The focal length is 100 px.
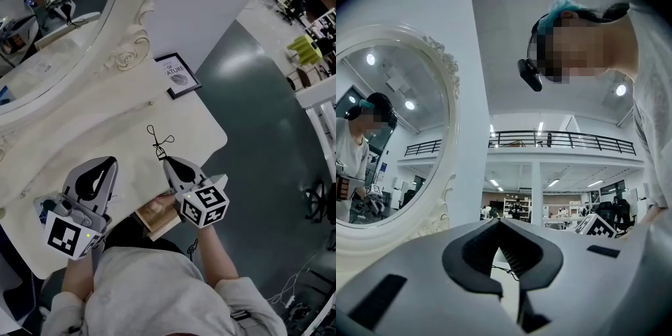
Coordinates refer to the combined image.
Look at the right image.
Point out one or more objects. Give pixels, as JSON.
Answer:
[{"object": "mirror", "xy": [366, 132]}]

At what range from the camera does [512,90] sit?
3.522m

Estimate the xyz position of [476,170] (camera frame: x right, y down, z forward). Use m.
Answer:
(-0.208, 0.023, 0.738)

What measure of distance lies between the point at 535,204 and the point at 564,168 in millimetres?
1895

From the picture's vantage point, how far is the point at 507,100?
3.918 meters

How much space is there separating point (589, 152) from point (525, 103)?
10.595 ft

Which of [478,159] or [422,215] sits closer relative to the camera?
[422,215]

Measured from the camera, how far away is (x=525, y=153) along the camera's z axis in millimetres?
3148

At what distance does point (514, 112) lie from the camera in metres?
4.322

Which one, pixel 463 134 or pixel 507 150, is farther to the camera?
pixel 507 150

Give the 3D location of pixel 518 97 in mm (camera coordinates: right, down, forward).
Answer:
(644, -3055, 3754)

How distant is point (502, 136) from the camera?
362.2cm

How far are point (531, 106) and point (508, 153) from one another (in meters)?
2.690

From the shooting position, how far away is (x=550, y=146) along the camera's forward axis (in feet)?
11.356

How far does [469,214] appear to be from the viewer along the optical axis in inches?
23.56

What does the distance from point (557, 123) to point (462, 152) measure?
544.8cm

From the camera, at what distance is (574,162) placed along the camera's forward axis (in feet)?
9.617

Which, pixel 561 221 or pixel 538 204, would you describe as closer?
pixel 538 204
